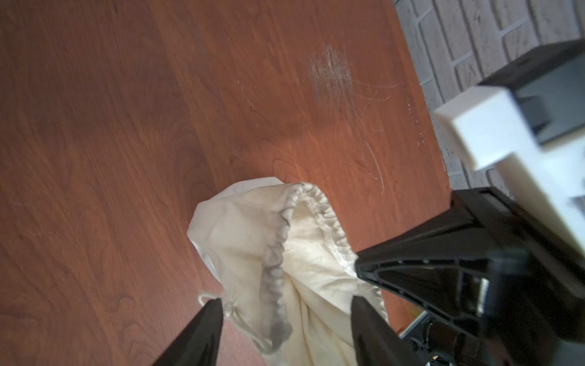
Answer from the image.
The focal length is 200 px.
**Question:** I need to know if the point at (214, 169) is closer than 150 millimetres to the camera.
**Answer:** no

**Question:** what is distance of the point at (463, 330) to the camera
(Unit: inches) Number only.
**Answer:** 5.0

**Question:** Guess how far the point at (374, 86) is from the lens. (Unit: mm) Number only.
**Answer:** 490

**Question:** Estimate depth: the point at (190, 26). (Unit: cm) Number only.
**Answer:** 33.5

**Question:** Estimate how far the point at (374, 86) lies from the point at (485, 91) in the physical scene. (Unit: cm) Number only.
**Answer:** 45.3

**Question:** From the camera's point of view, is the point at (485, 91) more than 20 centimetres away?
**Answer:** no

